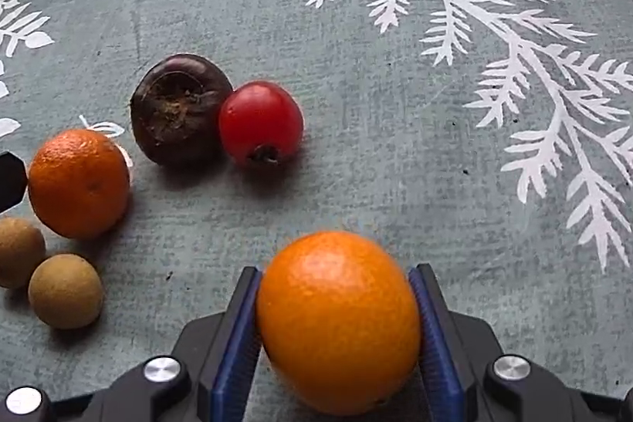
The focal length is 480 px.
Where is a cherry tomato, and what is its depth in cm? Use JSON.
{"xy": [262, 119], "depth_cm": 15.2}
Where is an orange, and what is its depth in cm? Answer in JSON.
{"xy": [334, 304], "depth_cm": 9.3}
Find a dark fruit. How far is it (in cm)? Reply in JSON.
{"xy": [180, 96], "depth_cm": 16.6}
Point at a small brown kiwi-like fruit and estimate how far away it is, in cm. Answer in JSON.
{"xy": [13, 245], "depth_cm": 14.3}
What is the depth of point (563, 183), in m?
0.136
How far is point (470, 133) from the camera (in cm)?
15.8
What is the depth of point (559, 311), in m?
0.113
